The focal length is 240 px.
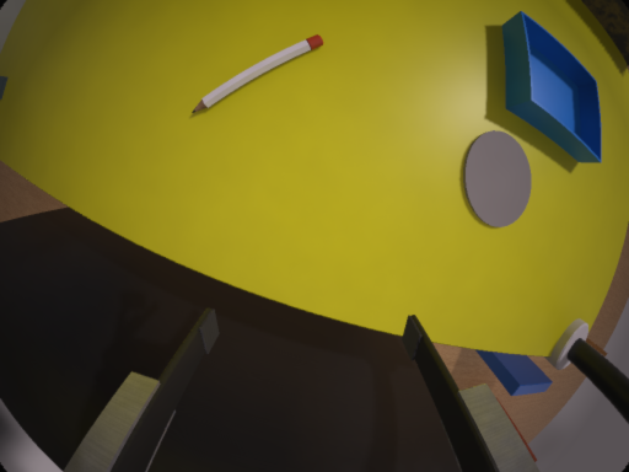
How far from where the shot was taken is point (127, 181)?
18.0 centimetres

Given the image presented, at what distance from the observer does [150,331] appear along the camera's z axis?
1.530ft

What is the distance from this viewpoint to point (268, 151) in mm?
172

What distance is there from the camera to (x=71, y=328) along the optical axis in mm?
323

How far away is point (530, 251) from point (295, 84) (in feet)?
0.905

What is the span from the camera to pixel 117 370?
316 mm

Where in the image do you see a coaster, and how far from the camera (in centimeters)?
(496,178), 16.5 centimeters

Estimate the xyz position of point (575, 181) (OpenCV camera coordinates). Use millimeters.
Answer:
(313, -66, 160)

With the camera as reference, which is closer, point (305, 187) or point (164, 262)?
point (305, 187)

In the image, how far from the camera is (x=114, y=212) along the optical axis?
0.613ft

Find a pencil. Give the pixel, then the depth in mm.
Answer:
(259, 70), 150 mm

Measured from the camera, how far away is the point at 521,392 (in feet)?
2.242

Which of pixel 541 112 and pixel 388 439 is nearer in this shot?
pixel 541 112

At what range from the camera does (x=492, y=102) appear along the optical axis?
0.153 metres

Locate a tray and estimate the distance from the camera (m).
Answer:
(535, 111), 0.128 m

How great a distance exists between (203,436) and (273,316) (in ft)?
1.561

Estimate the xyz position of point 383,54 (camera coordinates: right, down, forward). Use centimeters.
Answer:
(5.6, -14.7, 15.1)

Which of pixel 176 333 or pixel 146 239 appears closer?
pixel 146 239

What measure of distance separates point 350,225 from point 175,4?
0.295 m

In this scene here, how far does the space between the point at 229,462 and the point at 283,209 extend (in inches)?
16.47
